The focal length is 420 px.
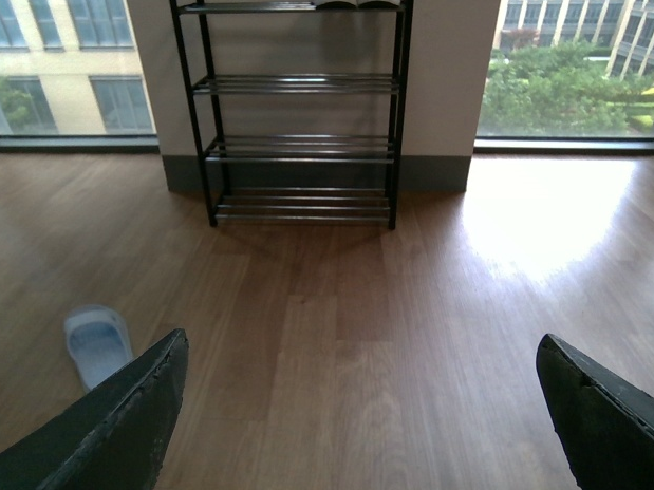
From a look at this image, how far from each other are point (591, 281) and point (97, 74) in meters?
1.690

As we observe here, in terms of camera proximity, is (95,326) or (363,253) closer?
(95,326)

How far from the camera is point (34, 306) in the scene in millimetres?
892

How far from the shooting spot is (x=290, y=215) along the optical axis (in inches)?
48.81

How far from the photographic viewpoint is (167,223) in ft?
3.994

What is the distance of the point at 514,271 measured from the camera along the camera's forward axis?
98.7cm

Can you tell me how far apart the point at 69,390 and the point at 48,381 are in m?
0.050

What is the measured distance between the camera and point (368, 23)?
3.467ft

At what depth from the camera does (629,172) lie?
1504 millimetres

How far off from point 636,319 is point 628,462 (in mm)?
963

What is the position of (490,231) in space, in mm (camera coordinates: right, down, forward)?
(449, -36, 1151)

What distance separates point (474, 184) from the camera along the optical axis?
1.433 m

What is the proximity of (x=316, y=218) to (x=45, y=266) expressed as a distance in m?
0.694

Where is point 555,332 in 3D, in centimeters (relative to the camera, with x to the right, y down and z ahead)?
(44.4, 17.0, 81.0)

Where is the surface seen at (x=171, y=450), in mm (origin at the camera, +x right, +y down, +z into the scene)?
(-232, 307, 620)

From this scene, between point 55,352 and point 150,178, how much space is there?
2.810 feet

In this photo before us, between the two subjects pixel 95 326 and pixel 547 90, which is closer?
pixel 95 326

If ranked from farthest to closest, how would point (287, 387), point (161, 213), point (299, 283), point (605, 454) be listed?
point (161, 213), point (299, 283), point (287, 387), point (605, 454)

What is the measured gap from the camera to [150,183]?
1.479 metres

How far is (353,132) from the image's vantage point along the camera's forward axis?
1.245m

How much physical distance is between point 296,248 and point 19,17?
1.286 meters

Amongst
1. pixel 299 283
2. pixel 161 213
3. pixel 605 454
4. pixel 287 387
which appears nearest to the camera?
pixel 605 454
